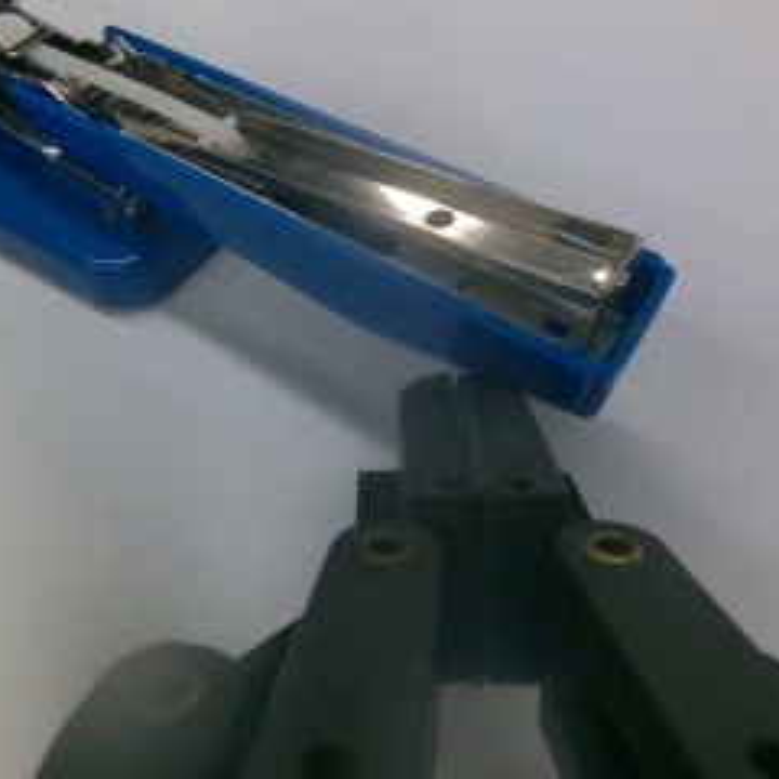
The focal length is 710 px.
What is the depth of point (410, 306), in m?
0.102
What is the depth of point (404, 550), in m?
0.069
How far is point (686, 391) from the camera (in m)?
0.129
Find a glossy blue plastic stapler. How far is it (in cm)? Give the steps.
Location: (111, 160)
Edges: (140, 303), (232, 74)
Apparent size = sqrt((232 - 140)^2 + (303 - 74)^2) = 247 px
Physical size: about 4.5 cm
Depth = focal length * physical size / apparent size = 710 * 4.5 / 247 = 12.9 cm
